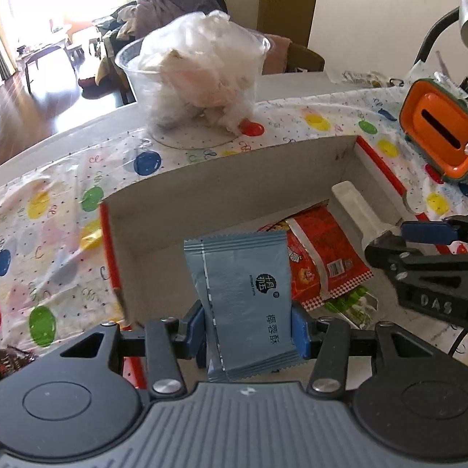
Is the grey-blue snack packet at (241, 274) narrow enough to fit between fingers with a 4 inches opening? Yes.
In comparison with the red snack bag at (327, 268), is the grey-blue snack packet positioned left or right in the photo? Left.
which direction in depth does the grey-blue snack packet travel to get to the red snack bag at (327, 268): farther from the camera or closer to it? Farther.
